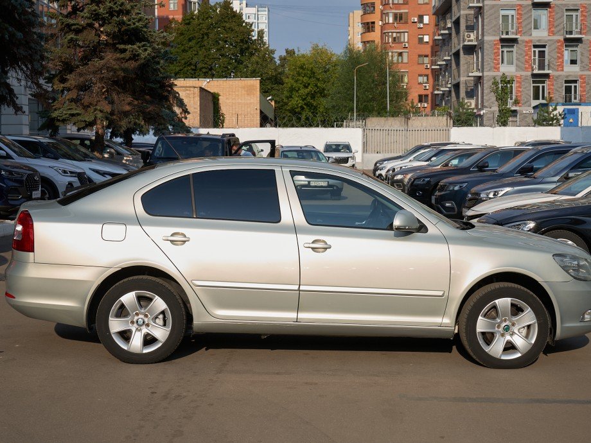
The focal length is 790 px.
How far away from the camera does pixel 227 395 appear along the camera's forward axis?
535cm

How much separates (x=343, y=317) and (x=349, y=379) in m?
0.48

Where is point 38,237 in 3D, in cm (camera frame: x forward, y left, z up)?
(607, 198, -13)

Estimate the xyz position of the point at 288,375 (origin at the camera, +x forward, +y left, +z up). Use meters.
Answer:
(5.85, 0.05, -1.15)

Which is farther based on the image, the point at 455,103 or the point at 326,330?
the point at 455,103

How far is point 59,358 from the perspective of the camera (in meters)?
6.28

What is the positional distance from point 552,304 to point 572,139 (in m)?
45.1

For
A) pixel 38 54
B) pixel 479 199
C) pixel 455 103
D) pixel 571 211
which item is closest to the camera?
pixel 571 211

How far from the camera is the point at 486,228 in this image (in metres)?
6.59

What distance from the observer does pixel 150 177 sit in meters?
6.29

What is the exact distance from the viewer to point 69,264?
6035 mm

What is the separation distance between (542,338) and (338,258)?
1.72 meters

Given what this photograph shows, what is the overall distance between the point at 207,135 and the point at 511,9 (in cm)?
5470

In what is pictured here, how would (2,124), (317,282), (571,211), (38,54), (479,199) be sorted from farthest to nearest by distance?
(2,124), (38,54), (479,199), (571,211), (317,282)

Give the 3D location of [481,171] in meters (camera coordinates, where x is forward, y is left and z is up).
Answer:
(20.55, -4.84, 1.30)

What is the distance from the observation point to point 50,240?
606 centimetres

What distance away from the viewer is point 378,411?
5.05m

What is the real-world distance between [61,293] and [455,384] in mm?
3040

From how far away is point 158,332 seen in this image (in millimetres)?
6051

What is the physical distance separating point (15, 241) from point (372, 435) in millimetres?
3291

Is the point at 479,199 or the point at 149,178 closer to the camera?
the point at 149,178

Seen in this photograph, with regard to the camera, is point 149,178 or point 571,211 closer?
point 149,178

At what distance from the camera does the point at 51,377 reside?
5762 millimetres
